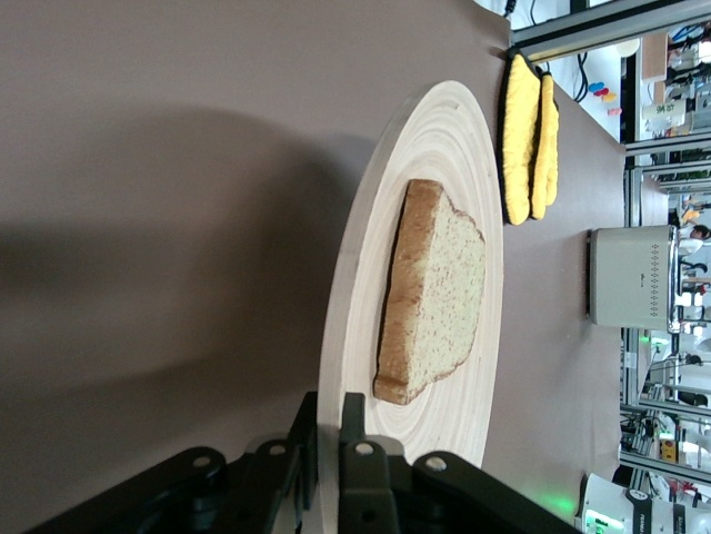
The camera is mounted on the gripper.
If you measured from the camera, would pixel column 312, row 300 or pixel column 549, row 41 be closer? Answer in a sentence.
Comparing how far pixel column 312, row 300 and pixel column 549, row 41 are from the camera, the nearer is pixel column 312, row 300.

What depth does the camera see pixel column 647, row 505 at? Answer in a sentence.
The distance between the lens and pixel column 647, row 505 is 102.1 cm.

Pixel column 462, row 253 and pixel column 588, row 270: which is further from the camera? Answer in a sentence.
Of the pair pixel column 462, row 253 and pixel column 588, row 270, the one farther out is pixel column 588, row 270.

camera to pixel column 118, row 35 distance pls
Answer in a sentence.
The estimated depth of pixel column 118, row 35 from the camera is 20.1 cm.

